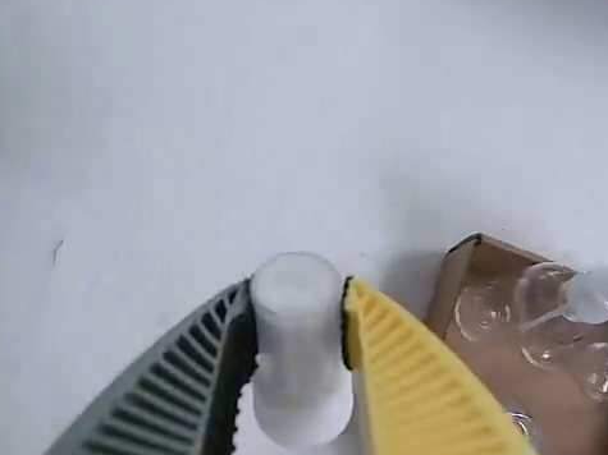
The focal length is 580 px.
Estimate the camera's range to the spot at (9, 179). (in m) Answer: 0.347 meters
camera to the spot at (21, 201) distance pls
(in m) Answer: 0.345 meters
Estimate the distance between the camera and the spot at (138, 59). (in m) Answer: 0.379 meters
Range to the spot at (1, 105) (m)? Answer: 0.358 meters
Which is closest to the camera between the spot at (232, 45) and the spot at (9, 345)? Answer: the spot at (9, 345)
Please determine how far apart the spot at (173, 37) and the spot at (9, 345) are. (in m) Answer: 0.215 meters
